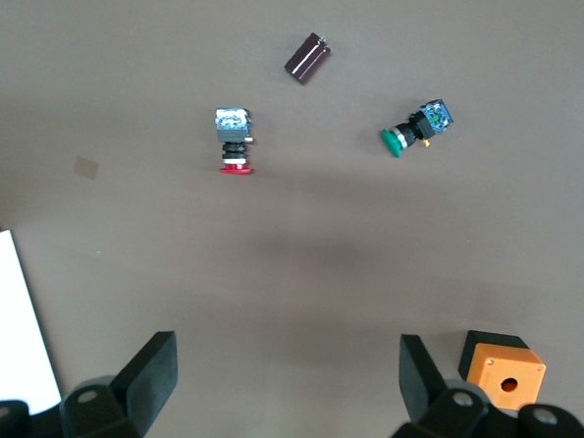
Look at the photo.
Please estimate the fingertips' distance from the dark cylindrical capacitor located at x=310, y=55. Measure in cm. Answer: 35.3 centimeters
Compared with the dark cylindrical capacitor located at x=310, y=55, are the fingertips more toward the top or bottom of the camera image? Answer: bottom
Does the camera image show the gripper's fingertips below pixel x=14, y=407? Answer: no
